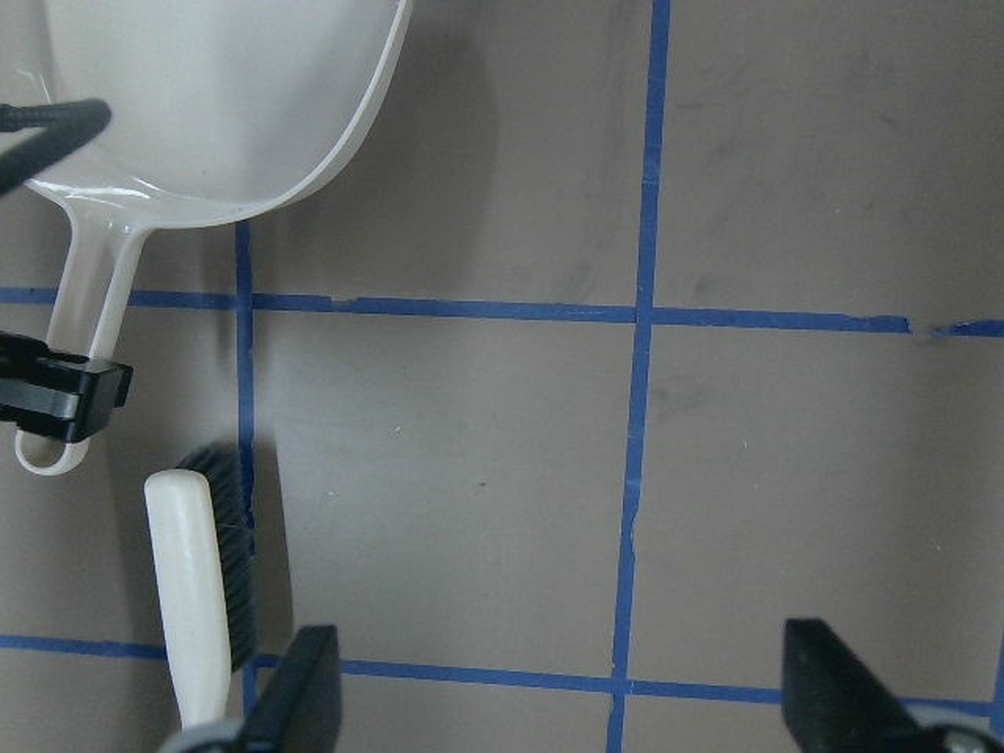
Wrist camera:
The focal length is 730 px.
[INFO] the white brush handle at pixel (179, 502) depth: 410 mm
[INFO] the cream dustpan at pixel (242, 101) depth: 429 mm
